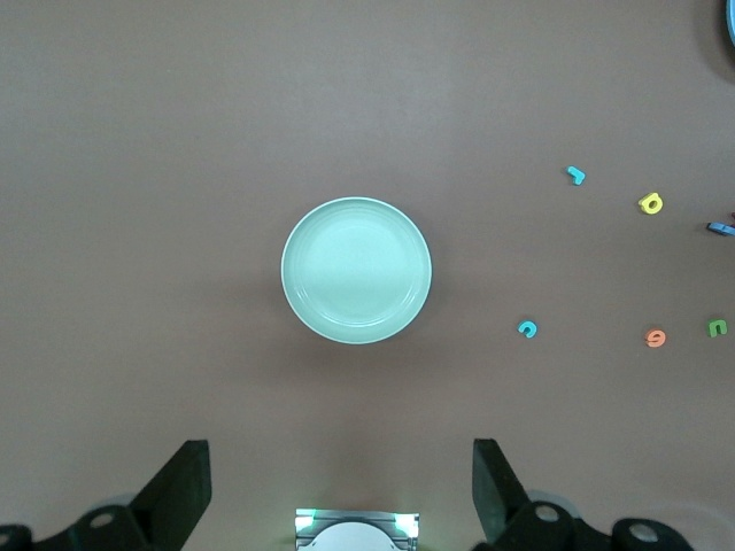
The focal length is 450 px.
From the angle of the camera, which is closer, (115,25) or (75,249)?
(115,25)

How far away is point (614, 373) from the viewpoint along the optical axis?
65.1 cm

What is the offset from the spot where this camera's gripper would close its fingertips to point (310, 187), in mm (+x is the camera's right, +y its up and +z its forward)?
(-69, 184, 420)

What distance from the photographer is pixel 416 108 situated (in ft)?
1.845

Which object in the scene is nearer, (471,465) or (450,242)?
(450,242)

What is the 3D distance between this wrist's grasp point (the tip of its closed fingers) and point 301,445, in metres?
0.552

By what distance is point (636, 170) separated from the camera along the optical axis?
583 mm

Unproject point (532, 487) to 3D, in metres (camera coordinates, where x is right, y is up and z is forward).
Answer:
(0.254, -0.325, 0.695)

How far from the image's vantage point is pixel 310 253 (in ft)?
1.961

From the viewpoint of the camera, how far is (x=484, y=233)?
1.970 feet

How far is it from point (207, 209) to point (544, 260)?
46.1 centimetres

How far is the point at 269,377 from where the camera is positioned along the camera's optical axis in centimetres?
64.7

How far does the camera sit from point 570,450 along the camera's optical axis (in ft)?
2.230

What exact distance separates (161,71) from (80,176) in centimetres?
17.4

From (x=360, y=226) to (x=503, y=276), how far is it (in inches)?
8.25

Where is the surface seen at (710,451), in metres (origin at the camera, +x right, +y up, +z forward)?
(0.525, -0.265, 0.683)

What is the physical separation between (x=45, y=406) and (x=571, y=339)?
77.8 centimetres

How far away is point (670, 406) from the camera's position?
0.664 m

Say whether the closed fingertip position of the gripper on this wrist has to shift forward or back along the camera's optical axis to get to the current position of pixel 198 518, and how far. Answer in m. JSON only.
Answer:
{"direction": "back", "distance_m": 0.024}

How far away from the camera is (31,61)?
1.788ft

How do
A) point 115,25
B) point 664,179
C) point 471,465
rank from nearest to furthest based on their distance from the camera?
point 115,25 → point 664,179 → point 471,465

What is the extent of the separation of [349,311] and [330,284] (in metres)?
0.047

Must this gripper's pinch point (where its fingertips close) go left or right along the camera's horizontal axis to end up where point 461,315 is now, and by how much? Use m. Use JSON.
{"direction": "right", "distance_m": 0.137}

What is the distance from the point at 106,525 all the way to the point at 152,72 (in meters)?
0.588

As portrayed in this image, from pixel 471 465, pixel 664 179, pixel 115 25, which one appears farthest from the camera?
pixel 471 465

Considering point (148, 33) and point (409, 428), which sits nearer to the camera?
point (148, 33)

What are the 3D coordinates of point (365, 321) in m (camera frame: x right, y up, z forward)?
(-0.007, -0.058, 0.619)
